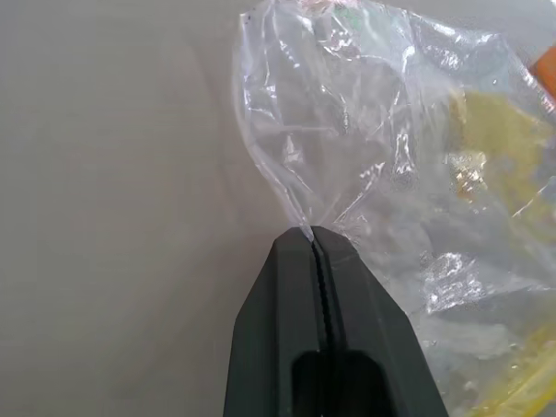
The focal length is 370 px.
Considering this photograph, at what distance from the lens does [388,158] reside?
0.398ft

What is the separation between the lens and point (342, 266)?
0.236ft

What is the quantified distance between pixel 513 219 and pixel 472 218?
0.068 feet

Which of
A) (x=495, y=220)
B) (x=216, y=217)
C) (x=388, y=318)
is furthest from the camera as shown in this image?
(x=495, y=220)

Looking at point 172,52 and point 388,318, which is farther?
point 172,52

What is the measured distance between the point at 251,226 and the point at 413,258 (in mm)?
50

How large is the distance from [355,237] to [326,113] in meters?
0.039

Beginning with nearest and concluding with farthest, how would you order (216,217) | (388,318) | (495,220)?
1. (388,318)
2. (216,217)
3. (495,220)

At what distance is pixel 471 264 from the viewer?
4.70 inches

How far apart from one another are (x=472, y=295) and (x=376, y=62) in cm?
8.3

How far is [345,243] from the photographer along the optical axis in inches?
3.20

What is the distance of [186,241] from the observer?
0.315 ft

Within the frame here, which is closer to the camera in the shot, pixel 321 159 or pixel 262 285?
pixel 262 285

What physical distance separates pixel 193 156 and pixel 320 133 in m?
0.039

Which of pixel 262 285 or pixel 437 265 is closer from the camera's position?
pixel 262 285

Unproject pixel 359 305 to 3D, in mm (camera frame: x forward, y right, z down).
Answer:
(65, 14, 17)

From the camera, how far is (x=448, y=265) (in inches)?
4.56

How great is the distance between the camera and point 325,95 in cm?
11.6

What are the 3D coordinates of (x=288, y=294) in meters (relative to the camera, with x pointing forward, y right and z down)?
(0.067, 0.002, 0.016)

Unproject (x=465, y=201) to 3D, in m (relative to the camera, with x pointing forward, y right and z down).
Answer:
(0.130, 0.066, -0.003)

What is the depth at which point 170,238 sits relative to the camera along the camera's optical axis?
9.5cm

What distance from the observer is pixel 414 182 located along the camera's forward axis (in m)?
0.124
